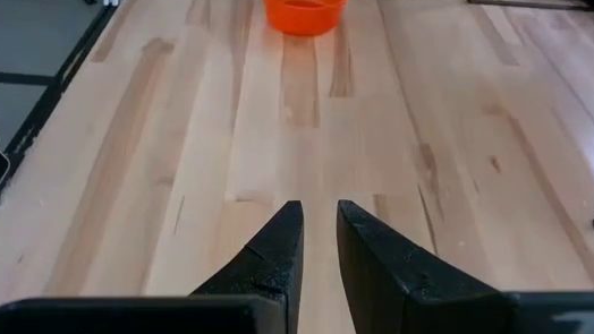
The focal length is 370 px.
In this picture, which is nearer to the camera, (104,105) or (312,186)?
(312,186)

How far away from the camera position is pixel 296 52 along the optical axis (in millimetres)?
455

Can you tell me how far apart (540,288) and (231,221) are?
0.246m

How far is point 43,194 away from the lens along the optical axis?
0.304m

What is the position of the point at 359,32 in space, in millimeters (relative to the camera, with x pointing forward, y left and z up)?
(495, -85, 182)

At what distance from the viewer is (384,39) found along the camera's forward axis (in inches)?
19.24

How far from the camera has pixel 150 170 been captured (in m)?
0.329

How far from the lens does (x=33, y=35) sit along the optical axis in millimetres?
1797

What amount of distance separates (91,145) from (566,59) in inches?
22.96

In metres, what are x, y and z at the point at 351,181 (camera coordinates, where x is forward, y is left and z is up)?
(0.337, -0.050, -0.013)

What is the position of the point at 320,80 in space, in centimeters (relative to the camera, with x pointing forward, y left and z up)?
(42.5, -2.7, 9.9)

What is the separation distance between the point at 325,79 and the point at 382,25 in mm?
152

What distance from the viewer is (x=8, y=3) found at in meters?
1.965

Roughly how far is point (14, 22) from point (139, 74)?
2.055 metres

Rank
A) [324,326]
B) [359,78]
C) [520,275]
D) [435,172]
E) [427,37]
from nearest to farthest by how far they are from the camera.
1. [324,326]
2. [520,275]
3. [435,172]
4. [359,78]
5. [427,37]

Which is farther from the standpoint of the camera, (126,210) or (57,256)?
(126,210)

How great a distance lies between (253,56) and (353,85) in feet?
0.416

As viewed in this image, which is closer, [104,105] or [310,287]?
[310,287]

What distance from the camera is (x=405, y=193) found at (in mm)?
333

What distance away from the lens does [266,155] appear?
34.9 centimetres

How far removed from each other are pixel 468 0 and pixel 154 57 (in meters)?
0.477

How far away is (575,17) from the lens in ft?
1.843

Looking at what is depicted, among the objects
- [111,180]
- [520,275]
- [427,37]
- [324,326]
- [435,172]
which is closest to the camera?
[324,326]
